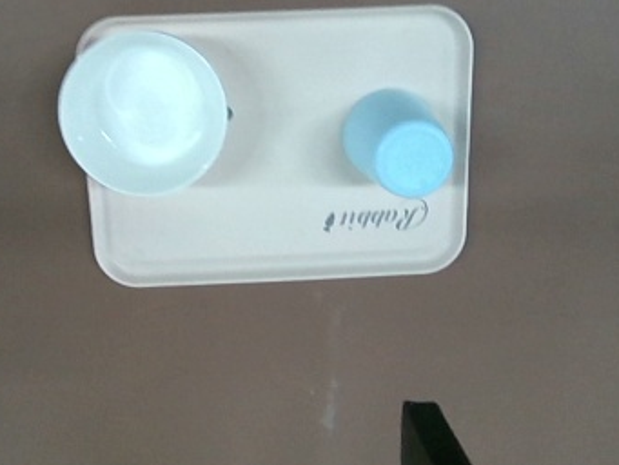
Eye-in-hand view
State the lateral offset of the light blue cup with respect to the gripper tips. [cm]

11.4 right

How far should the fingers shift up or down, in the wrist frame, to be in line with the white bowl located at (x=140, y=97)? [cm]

7.1 up

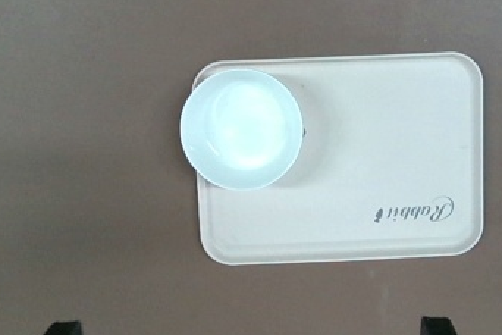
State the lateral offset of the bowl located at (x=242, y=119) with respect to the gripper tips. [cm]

4.0 left

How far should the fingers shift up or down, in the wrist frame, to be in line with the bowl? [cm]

2.0 up

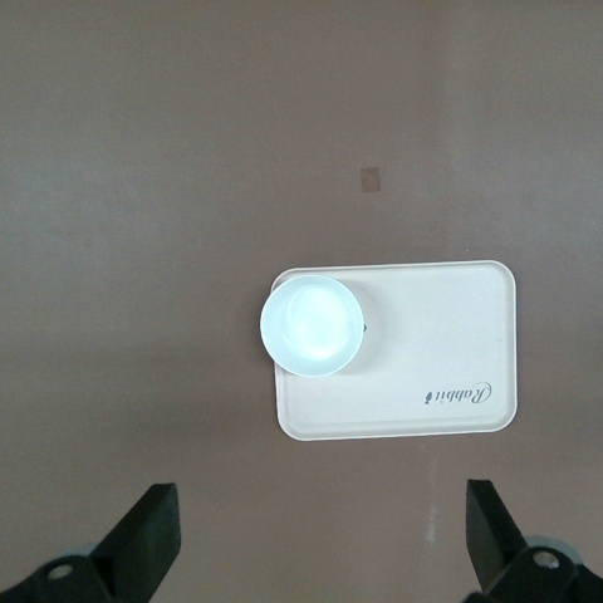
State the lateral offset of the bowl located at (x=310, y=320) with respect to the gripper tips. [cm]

4.5 left

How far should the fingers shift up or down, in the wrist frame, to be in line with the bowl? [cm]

0.7 up

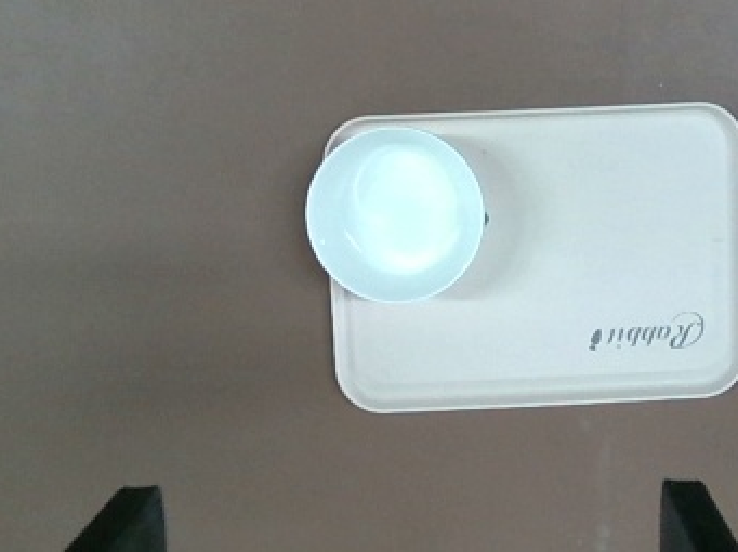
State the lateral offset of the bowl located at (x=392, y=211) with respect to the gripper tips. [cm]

4.5 left

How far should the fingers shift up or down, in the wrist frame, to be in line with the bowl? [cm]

0.4 up

